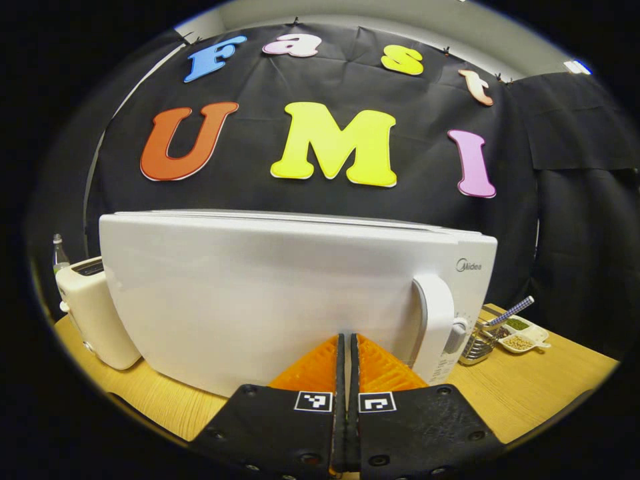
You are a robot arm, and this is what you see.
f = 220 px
**Of the microwave oven @ (278, 293) and the sectioned dish @ (521, 337), which sits deeper in the scene?**
the sectioned dish

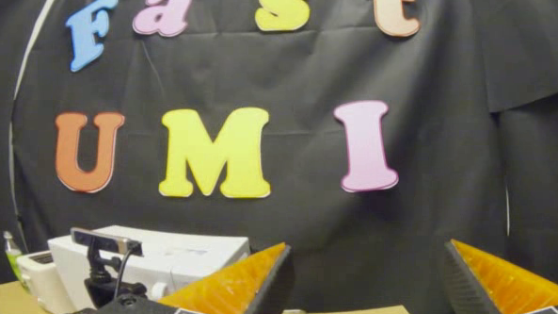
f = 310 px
**Of point (336, 8) and the microwave @ (165, 258), which sits deeper in the scene?**
point (336, 8)

